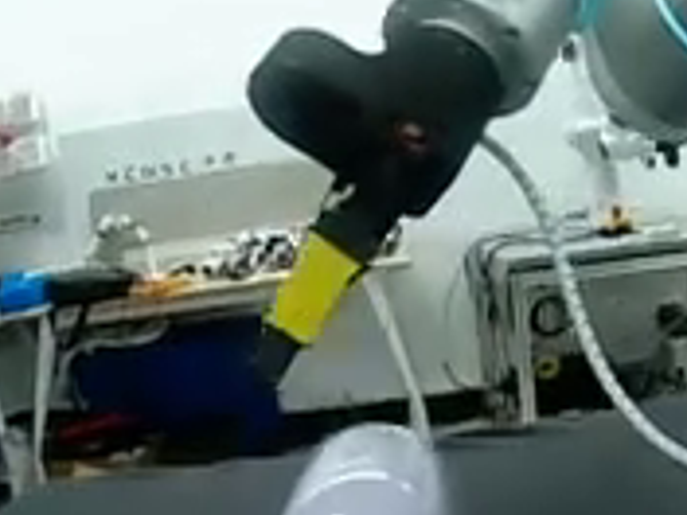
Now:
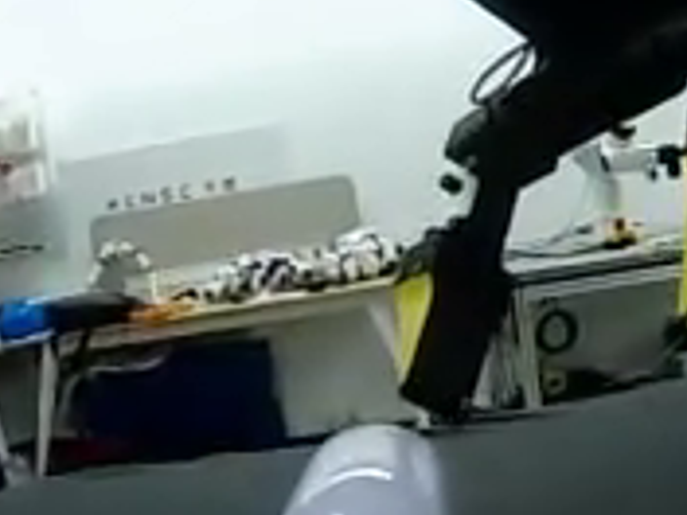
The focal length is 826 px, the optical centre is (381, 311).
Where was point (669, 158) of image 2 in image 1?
[667, 147]
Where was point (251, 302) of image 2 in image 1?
[249, 279]
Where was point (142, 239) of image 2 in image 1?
[141, 213]
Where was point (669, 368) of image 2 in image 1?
[661, 355]
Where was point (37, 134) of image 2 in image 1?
[37, 105]
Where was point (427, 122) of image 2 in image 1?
hidden
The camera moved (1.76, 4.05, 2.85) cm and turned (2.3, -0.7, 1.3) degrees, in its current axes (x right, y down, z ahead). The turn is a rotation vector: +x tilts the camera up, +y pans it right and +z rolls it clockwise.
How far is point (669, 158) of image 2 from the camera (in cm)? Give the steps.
Match in image 1: (667, 147)
Lens distortion: too large to triangulate
Depth by eye ≈ 253.0 cm
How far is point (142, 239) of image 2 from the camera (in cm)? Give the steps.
Match in image 1: (141, 213)
Lens distortion: too large to triangulate
Depth by eye ≈ 308.8 cm
